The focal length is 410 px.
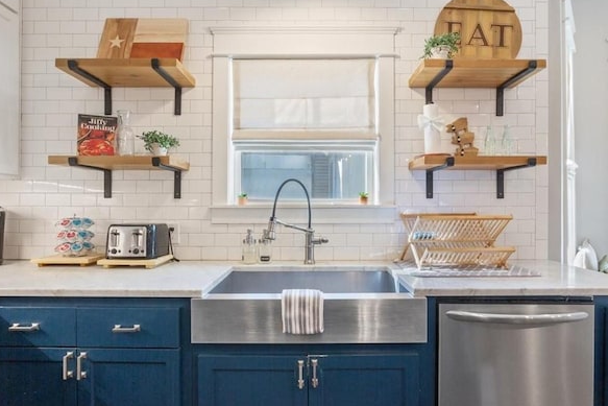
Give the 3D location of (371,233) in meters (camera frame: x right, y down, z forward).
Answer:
(0.38, 0.17, 2.31)

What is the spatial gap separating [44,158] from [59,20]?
0.80 metres

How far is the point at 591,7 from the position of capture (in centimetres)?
275

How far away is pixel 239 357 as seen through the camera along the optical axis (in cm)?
158

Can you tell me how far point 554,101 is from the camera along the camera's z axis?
2.32 m

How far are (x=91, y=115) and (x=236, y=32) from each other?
91cm

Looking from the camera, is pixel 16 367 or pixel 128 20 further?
pixel 128 20

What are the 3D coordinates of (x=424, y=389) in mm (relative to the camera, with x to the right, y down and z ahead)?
(468, 722, 1587)

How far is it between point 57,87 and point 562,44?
294 centimetres

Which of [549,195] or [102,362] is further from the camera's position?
[549,195]

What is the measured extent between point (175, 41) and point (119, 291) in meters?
1.42

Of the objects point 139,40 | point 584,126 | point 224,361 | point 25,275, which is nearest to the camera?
point 224,361

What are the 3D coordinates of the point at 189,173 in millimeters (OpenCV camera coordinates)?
(-654, -167, 2334)

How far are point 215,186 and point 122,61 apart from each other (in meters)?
0.78

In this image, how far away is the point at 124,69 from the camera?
206 cm

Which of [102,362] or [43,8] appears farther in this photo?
[43,8]

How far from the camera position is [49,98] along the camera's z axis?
92.2 inches

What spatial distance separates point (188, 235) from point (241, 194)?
379mm

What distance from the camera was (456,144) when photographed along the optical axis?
6.83ft

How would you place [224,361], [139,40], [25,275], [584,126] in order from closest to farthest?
1. [224,361]
2. [25,275]
3. [139,40]
4. [584,126]

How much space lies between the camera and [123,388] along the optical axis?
159 centimetres

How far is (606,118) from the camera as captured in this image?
2.73 meters

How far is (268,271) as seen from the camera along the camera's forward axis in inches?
84.7
